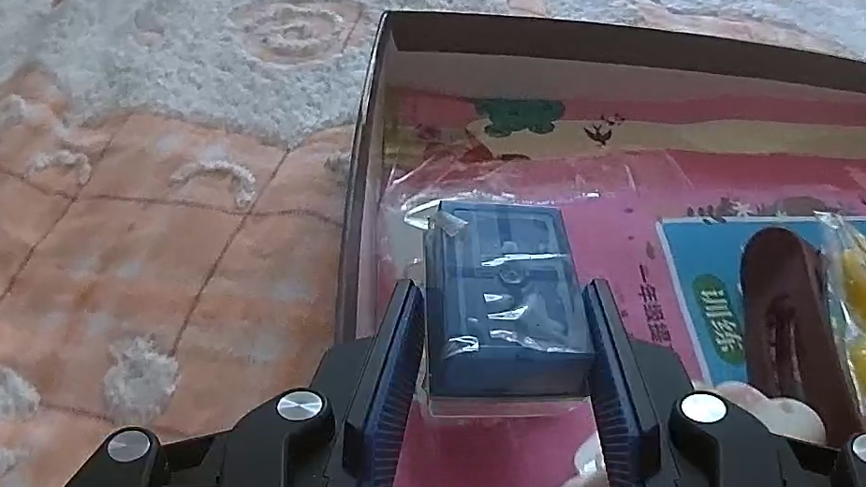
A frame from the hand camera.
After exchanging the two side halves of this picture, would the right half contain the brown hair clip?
No.

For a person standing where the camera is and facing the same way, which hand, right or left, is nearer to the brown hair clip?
Right.

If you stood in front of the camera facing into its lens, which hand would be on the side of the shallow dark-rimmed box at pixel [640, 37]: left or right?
Left.

